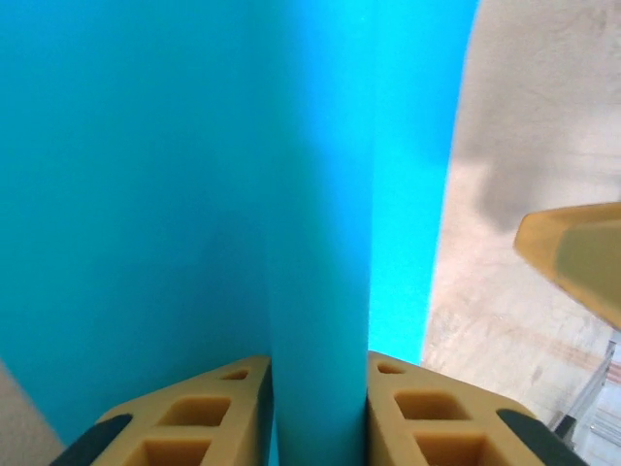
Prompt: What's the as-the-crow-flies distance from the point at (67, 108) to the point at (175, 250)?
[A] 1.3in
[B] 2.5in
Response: A

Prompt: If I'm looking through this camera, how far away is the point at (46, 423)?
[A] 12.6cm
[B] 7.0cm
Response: B

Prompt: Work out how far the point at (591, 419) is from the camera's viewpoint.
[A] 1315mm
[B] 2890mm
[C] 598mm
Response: C

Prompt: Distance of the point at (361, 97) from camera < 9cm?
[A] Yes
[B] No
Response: A

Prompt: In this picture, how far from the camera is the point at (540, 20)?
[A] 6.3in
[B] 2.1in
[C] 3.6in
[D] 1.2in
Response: A

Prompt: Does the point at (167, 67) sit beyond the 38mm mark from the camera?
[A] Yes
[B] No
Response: A

